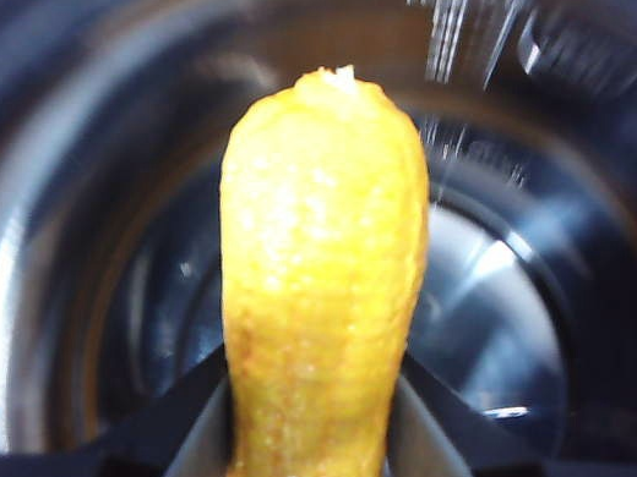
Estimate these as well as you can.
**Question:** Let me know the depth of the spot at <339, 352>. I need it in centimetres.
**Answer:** 9.1 cm

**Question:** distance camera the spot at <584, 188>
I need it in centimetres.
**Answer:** 17.0 cm

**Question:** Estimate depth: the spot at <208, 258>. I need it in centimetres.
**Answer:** 20.4 cm

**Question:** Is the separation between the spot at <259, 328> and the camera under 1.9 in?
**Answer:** no

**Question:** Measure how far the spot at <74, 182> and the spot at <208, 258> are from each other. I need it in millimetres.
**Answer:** 56 mm

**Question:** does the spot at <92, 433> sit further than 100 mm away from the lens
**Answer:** yes

